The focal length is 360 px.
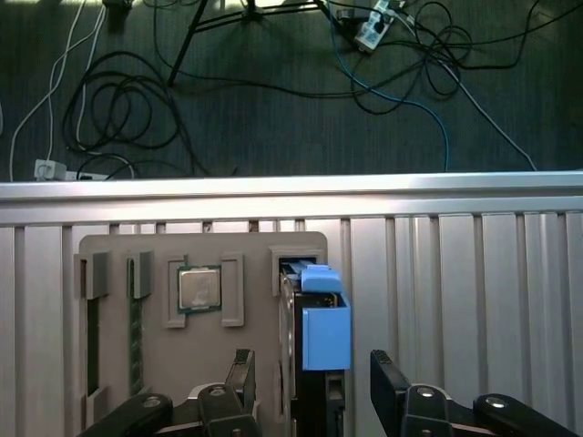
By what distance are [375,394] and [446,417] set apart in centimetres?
4.7

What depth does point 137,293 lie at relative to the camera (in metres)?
0.28

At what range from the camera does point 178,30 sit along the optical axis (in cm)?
116.5

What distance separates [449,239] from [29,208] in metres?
0.37

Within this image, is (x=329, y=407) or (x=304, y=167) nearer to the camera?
(x=329, y=407)

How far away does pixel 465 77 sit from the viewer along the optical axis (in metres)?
1.20

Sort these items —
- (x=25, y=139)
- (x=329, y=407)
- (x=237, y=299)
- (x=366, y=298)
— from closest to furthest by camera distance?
(x=329, y=407) < (x=237, y=299) < (x=366, y=298) < (x=25, y=139)

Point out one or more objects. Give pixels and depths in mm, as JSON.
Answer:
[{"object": "disk", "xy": [323, 336], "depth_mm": 152}, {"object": "grey holder plate", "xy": [118, 251], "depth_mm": 299}, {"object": "memory stick", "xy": [137, 336], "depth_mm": 286}, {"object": "processor chip", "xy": [198, 289], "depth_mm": 293}]

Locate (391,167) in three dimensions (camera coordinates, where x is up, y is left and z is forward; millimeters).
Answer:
(181, -327, 1180)

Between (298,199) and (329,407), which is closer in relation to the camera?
(329,407)

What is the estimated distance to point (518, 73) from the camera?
120.5 centimetres

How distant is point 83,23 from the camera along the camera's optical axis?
116.1cm

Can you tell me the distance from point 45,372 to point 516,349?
0.41m

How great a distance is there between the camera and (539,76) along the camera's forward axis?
47.55 inches

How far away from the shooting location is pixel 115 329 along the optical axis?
297 mm

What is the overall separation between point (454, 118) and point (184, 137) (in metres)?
0.89

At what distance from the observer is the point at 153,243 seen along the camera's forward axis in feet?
0.99

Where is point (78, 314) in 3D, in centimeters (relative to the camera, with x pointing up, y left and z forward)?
(-7.6, 17.7, 29.6)
